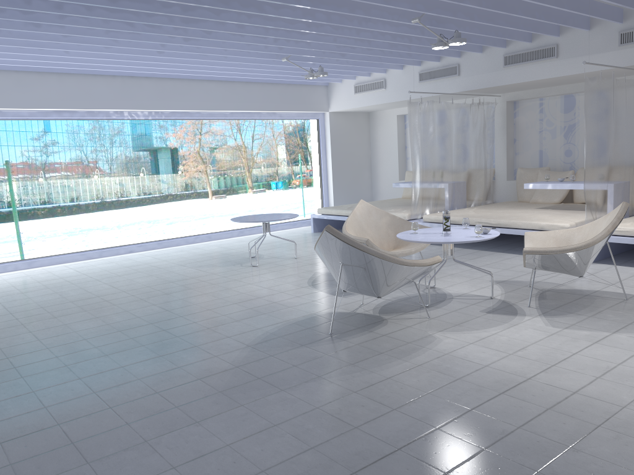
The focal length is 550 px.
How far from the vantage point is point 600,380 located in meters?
2.82

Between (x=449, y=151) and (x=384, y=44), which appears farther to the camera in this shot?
(x=449, y=151)

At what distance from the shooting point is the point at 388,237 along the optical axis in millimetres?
5570

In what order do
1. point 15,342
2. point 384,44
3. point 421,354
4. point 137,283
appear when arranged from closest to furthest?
point 421,354 → point 15,342 → point 137,283 → point 384,44

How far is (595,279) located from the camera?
4.91 meters

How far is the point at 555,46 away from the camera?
647cm

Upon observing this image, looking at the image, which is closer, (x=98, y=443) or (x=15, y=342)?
(x=98, y=443)

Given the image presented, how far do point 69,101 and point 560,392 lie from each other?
6.68 meters

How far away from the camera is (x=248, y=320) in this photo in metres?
4.22

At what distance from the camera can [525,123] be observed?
8.19 metres

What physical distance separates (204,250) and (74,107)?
8.23ft

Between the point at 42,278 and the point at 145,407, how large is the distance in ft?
14.1

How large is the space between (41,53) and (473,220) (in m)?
5.15

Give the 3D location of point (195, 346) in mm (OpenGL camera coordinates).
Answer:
(-816, -733, -3702)

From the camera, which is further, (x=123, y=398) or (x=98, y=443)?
(x=123, y=398)

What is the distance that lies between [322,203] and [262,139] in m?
2.04

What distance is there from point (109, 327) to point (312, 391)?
209 cm

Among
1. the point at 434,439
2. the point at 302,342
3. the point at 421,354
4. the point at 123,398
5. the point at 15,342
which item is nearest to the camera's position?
the point at 434,439

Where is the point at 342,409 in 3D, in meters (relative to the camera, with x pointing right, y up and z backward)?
(0.12, -0.83, -2.65)

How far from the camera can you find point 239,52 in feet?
21.5

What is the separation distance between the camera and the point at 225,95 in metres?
8.46

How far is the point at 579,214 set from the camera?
6302mm

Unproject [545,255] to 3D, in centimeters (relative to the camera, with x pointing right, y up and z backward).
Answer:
(165, -13, -398)
